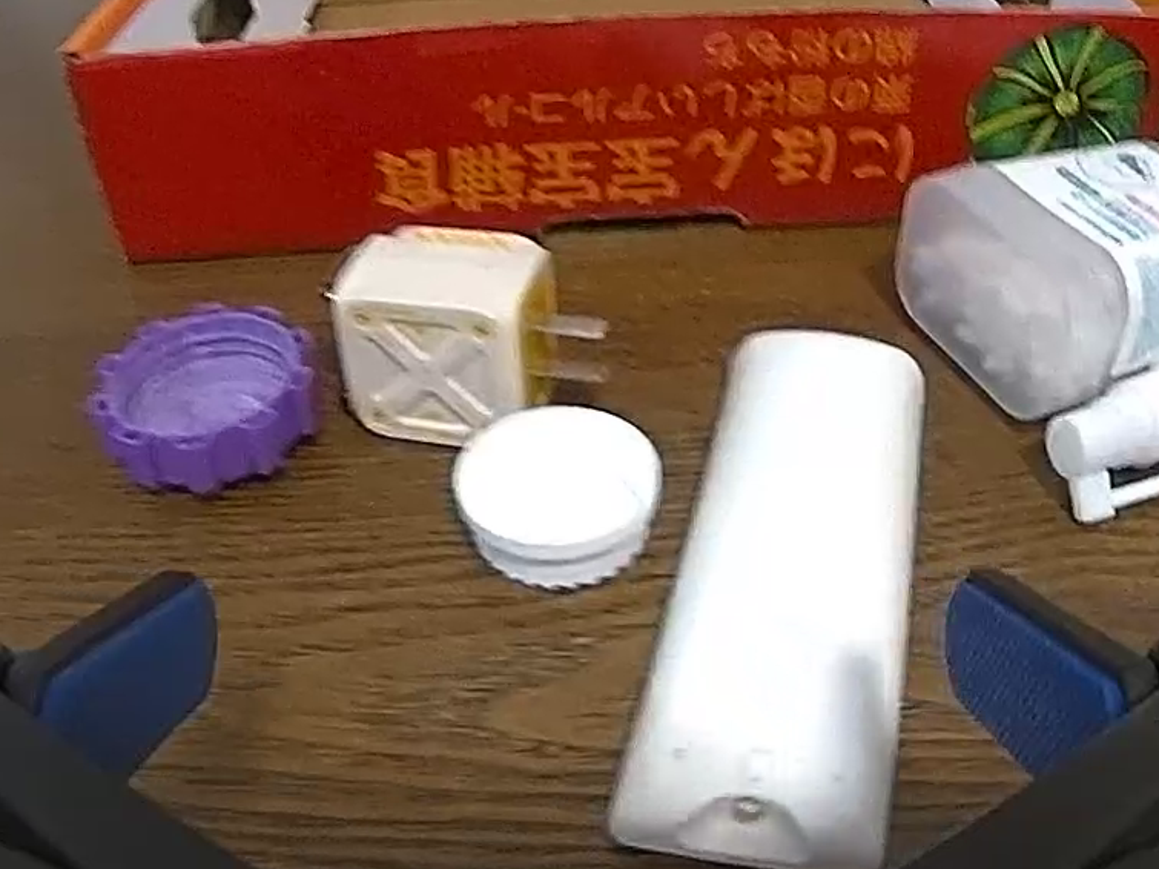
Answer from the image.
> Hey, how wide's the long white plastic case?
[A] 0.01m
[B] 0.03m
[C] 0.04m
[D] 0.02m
[C] 0.04m
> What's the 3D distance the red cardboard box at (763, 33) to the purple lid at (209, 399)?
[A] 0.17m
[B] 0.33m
[A] 0.17m
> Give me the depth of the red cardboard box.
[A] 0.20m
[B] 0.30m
[B] 0.30m
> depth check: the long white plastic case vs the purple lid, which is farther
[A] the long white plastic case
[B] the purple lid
[B] the purple lid
